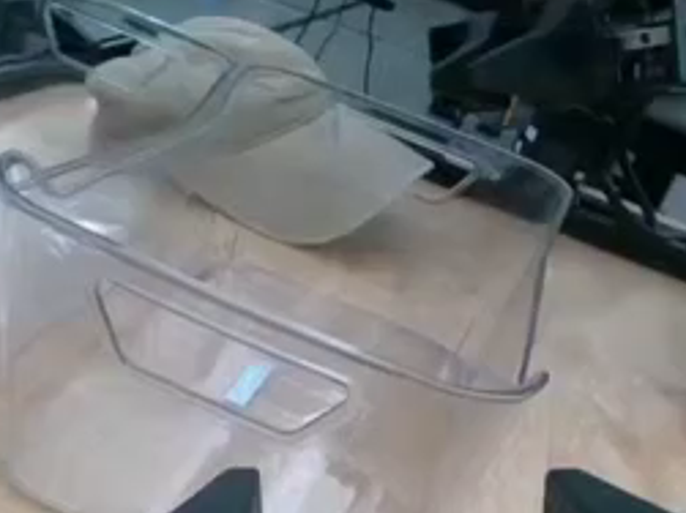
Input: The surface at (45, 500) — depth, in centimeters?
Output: 28.5 cm
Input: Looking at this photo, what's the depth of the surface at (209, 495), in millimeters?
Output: 95 mm
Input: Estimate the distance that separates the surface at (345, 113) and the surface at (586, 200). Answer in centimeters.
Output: 26.7 cm
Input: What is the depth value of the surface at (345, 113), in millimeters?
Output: 588 mm
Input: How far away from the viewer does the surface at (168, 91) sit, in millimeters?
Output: 535 mm
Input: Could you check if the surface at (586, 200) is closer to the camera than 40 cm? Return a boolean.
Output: False
